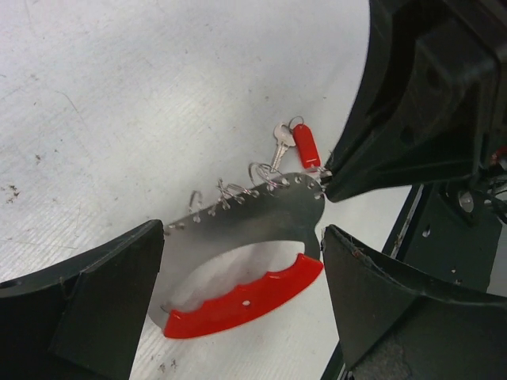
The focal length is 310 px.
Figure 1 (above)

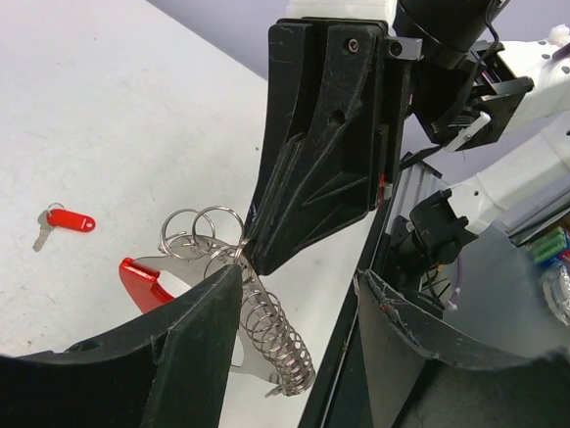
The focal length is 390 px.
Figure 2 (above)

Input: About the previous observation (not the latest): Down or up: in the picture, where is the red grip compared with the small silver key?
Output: down
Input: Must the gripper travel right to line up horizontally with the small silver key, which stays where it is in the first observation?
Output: yes
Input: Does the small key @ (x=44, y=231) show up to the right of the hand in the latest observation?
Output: no
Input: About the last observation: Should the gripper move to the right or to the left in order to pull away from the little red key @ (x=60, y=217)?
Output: right
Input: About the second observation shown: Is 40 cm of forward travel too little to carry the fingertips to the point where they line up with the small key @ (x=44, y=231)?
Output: no
